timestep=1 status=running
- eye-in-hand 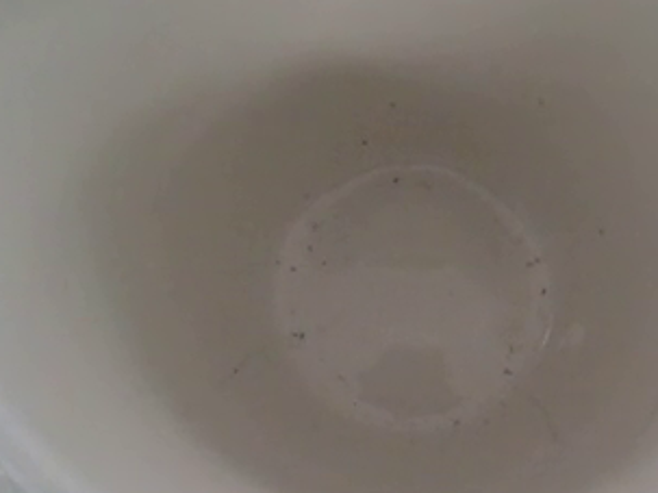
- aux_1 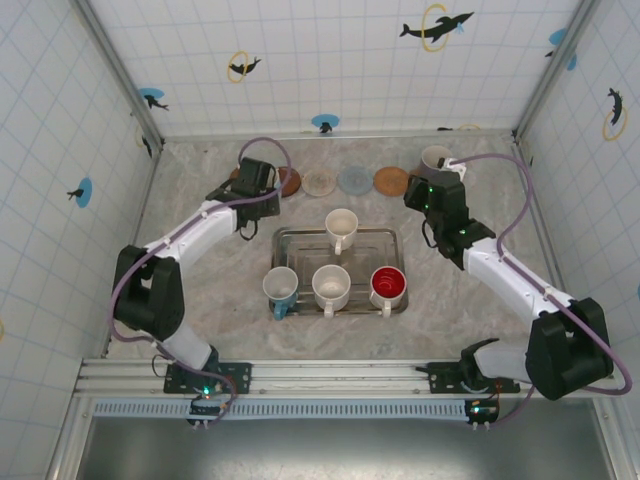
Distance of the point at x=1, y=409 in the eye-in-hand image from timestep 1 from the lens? Somewhere near 5.8cm.
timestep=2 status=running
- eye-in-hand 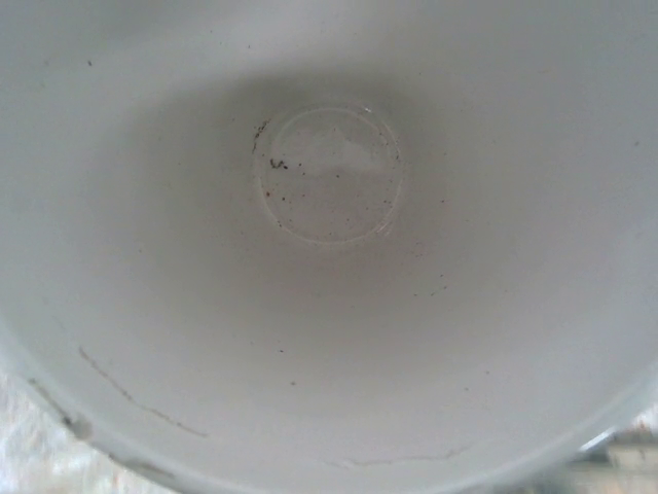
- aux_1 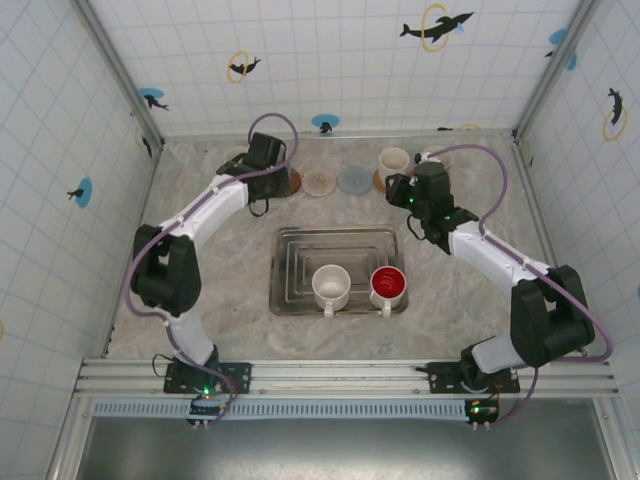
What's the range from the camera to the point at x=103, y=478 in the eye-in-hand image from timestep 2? Its depth is about 20.4cm.
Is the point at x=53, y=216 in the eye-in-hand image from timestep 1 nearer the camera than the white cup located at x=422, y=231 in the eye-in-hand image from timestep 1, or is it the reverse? That's the point at x=53, y=216 in the eye-in-hand image from timestep 1.
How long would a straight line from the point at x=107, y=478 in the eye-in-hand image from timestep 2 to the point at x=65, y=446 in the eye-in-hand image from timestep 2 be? 2.7cm
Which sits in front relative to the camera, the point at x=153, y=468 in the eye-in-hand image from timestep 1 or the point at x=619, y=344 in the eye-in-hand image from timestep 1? That's the point at x=153, y=468 in the eye-in-hand image from timestep 1.
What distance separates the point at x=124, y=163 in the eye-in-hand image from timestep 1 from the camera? Close to 9.6cm.
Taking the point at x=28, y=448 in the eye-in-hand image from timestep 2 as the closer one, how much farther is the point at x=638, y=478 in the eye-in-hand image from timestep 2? 3.8cm.
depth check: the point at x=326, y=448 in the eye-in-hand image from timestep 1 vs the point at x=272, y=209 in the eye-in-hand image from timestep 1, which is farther It's the point at x=272, y=209 in the eye-in-hand image from timestep 1.
